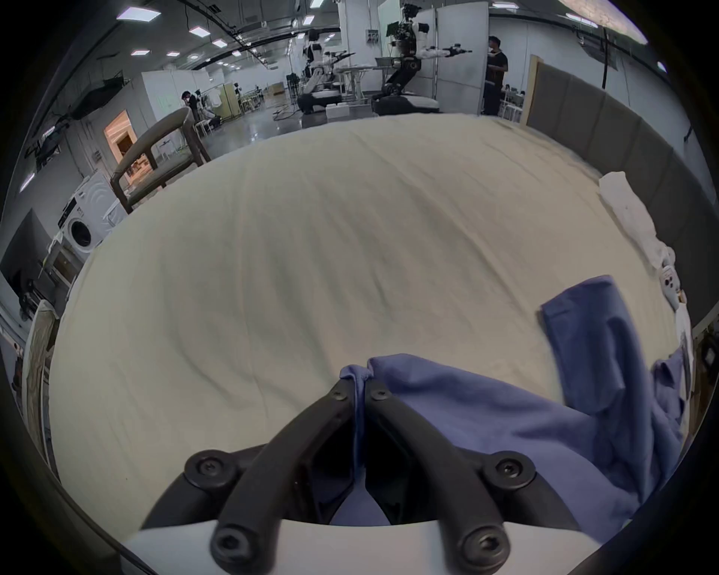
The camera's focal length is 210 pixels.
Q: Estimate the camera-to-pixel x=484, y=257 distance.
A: 16.7cm
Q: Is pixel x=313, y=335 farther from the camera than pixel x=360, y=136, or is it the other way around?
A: pixel x=360, y=136
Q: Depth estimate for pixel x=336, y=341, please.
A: 13.6cm
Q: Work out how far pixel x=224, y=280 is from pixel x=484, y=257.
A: 23.6cm
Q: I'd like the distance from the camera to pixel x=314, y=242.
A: 18.7cm
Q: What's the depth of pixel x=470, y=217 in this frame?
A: 19.6cm
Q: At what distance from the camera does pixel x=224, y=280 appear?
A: 17.1cm
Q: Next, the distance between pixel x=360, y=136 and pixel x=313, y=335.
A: 40.2cm
